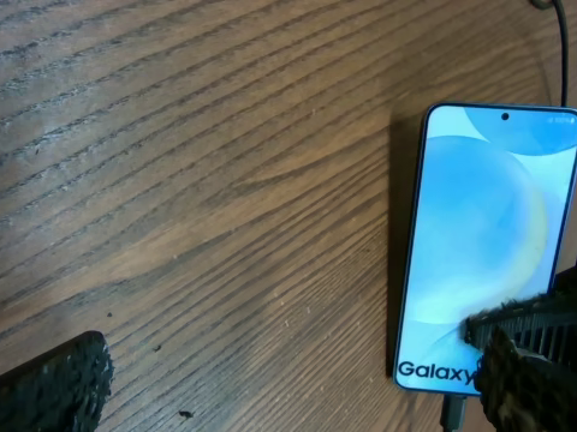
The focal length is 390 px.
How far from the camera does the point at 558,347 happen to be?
0.622 ft

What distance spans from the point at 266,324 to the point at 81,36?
11.9 cm

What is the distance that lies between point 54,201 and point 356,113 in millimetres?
131

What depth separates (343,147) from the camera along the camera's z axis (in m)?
0.18

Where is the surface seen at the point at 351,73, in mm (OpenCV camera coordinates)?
(30, -66, 181)

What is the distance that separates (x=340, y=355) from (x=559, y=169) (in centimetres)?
13.8

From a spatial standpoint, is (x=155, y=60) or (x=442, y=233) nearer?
(x=155, y=60)

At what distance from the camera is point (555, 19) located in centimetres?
33.8

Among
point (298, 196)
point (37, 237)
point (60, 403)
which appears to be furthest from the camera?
point (298, 196)

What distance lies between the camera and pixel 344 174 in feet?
0.60

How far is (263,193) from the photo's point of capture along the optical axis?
15.6cm

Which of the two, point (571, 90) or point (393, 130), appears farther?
point (571, 90)

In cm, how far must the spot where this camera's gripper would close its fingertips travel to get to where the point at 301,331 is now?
8.2

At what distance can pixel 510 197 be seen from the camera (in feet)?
0.61

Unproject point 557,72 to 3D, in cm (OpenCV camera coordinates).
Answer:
(25.1, -13.4, 35.2)

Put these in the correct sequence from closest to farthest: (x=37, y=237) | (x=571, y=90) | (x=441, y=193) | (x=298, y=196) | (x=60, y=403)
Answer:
(x=60, y=403)
(x=37, y=237)
(x=298, y=196)
(x=441, y=193)
(x=571, y=90)

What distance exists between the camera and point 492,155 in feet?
0.60

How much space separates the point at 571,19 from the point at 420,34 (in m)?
0.27

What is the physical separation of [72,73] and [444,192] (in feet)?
0.53

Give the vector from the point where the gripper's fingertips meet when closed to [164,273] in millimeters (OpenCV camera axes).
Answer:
(-44, -15, 38)

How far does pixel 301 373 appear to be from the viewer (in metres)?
0.18

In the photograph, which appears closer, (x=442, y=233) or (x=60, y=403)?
(x=60, y=403)

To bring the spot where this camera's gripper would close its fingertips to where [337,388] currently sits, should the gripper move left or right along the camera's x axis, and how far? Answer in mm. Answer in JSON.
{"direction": "right", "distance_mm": 22}

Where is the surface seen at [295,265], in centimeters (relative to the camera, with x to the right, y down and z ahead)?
(0.3, 2.2, 17.0)

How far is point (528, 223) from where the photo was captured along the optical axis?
7.43 inches

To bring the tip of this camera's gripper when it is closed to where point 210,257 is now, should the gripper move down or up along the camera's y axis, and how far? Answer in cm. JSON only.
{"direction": "up", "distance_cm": 1.9}

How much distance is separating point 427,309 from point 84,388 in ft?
0.55
